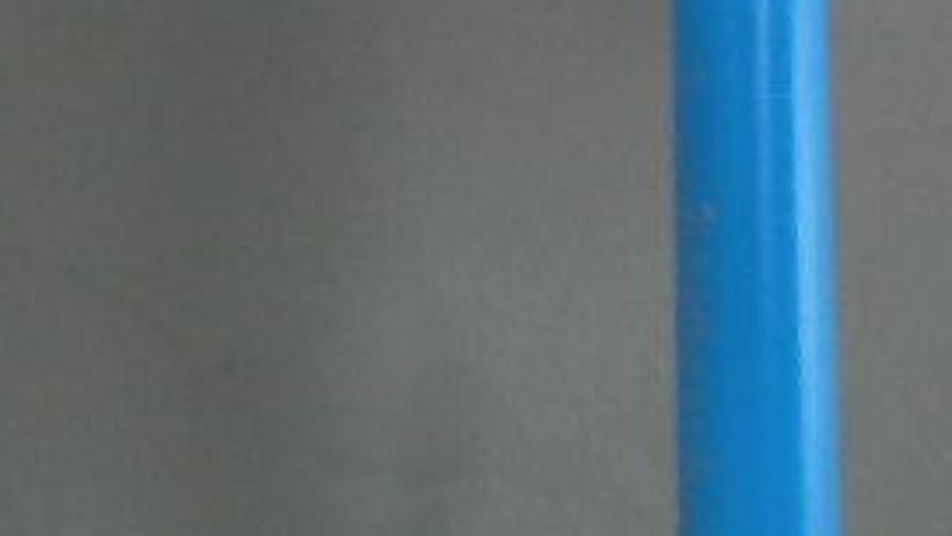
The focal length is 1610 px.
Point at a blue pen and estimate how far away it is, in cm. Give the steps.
Position in the image: (757, 394)
Opposite edges: (681, 395), (835, 393)
Apparent size = sqrt((835 - 681)**2 + (395 - 393)**2) = 154 px
True size ~ 1.5 cm
Distance = focal length * true size / apparent size = 1610 * 1.5 / 154 = 15.7 cm
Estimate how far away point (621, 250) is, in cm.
35.9
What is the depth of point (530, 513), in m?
0.366
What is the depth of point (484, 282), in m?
0.357
